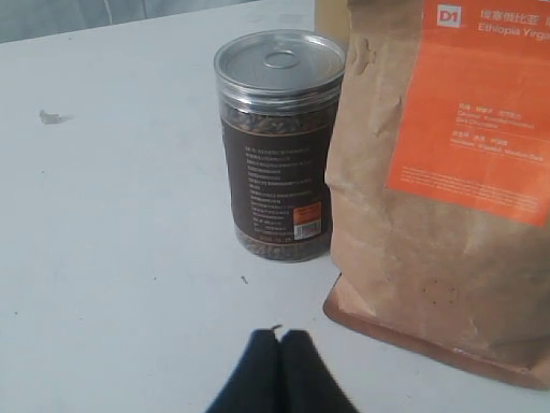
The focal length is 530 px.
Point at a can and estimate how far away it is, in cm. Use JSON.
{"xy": [278, 75], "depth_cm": 27.3}
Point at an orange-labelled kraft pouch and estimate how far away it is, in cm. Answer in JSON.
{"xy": [474, 161], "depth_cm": 21.4}
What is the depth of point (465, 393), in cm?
25.4
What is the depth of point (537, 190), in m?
0.20
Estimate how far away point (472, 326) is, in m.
0.25
